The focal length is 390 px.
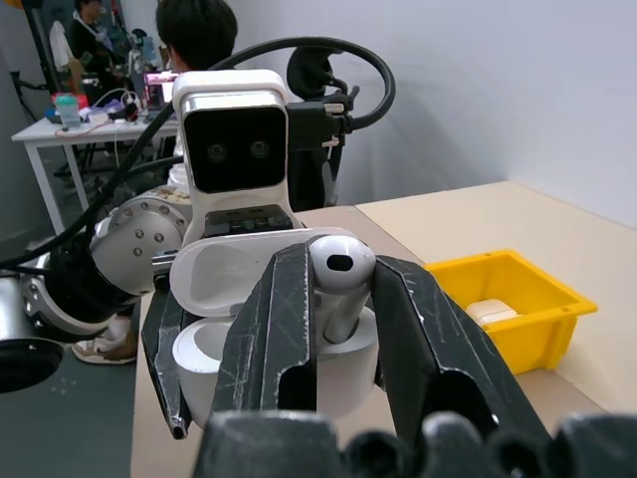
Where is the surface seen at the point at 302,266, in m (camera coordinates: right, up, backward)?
(-0.002, -0.006, -0.082)

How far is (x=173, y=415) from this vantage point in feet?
0.321

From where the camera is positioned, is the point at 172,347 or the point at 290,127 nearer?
the point at 172,347

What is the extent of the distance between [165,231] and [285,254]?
0.547 ft

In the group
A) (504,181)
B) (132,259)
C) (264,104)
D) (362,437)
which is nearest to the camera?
(362,437)

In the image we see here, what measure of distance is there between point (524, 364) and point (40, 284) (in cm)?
40.3

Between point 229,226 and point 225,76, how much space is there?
2.26 inches

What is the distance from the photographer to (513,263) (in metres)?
0.427

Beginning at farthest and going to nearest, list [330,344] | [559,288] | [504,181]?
1. [504,181]
2. [559,288]
3. [330,344]

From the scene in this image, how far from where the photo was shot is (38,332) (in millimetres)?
256

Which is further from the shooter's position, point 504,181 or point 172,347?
point 504,181

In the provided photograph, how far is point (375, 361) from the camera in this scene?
0.114m

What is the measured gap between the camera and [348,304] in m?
0.104

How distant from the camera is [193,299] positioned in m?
0.120

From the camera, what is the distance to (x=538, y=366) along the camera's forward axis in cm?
37.8

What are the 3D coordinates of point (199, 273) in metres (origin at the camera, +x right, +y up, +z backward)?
(-0.035, -0.011, -0.122)

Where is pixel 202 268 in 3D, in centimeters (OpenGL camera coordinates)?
(-3.5, -0.9, -12.3)

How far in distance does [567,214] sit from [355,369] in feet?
2.633

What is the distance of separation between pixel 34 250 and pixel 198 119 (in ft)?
0.589

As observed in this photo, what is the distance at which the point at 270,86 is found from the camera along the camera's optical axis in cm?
14.8

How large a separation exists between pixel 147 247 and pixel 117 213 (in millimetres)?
26

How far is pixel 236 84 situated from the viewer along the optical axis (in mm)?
145

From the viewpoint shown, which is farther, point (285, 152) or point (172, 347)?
point (285, 152)
